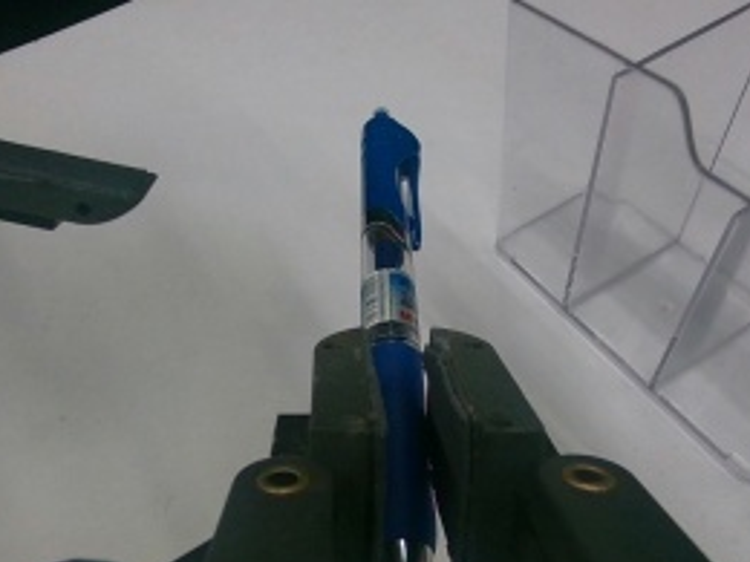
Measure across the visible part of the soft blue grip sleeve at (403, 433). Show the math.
True size ≈ 3.1 cm
Edges: (397, 340), (410, 539)
Size in the image = √((410 - 397)² + (539 - 340)²) = 199 px
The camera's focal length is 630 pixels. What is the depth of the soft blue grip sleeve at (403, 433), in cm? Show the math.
Distance = focal length × true size / size in the image = 630 × 3.1 / 199 = 9.8 cm
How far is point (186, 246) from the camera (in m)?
0.278
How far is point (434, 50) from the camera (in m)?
0.337
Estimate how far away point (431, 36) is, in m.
0.347
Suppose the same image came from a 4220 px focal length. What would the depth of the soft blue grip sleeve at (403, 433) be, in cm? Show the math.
Distance = focal length × true size / size in the image = 4220 × 3.1 / 199 = 65.7 cm
